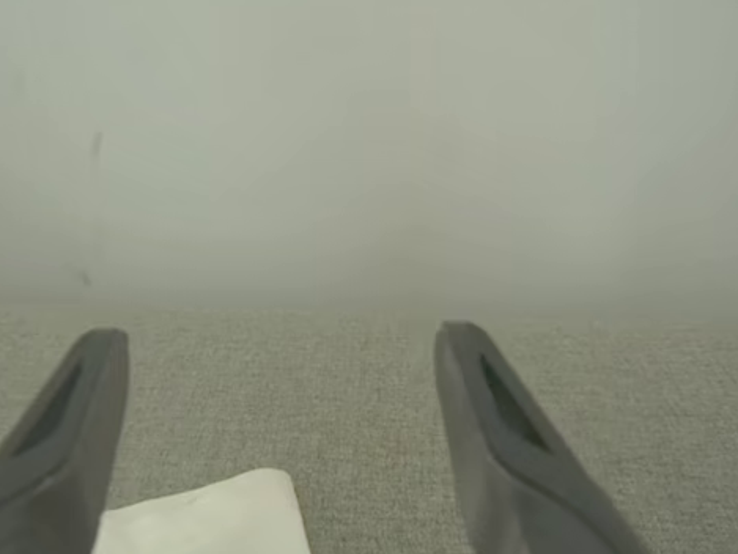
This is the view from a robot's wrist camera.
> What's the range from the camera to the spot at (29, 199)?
17.0 in
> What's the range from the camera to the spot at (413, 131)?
15.6 in
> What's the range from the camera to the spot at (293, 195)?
16.6 in
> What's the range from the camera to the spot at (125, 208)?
17.0 in
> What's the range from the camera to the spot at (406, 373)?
9.7 in
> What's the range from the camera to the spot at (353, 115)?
15.5 in
